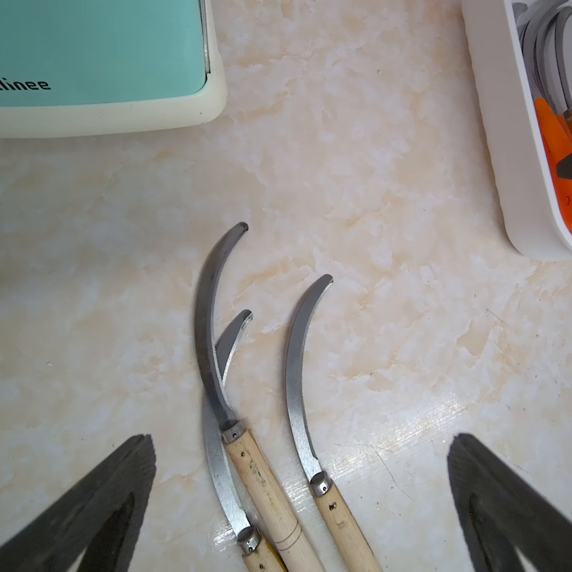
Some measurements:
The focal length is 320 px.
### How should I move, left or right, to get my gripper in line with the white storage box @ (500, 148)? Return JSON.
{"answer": "right"}

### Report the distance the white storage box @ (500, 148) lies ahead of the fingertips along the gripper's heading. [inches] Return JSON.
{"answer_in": 11.5}

